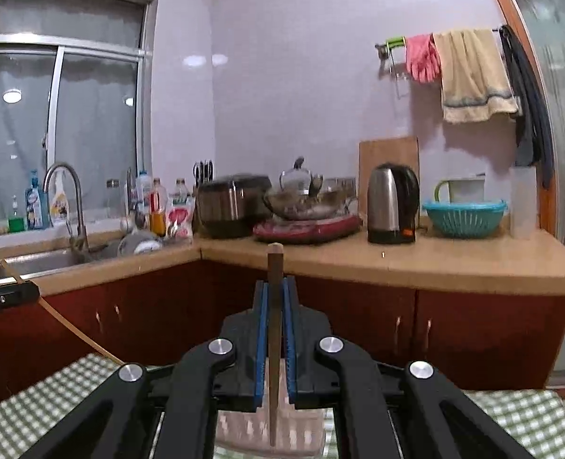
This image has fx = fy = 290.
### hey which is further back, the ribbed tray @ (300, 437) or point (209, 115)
point (209, 115)

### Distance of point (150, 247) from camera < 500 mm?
no

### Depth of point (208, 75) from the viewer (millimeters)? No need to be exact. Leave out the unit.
1643

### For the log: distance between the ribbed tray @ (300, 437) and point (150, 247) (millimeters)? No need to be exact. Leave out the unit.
856

